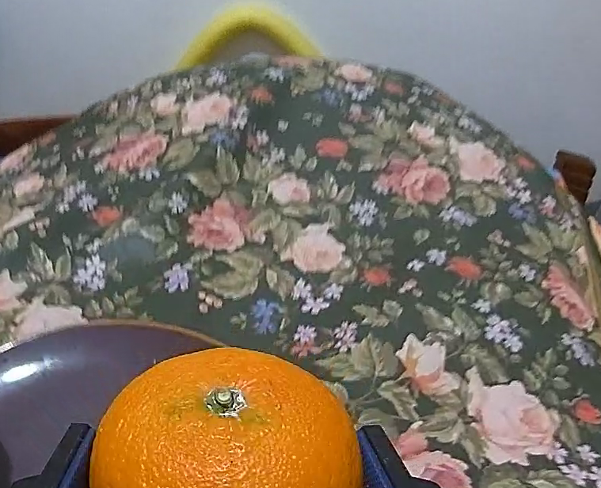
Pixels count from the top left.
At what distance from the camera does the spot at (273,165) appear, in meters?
0.403 meters

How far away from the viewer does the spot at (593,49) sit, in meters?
1.130 meters

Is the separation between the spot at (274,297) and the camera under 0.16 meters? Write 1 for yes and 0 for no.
0

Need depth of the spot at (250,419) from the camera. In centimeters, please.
9.0 centimeters

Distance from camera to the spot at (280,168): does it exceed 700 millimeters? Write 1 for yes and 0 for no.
0

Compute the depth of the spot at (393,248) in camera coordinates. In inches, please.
13.3 inches

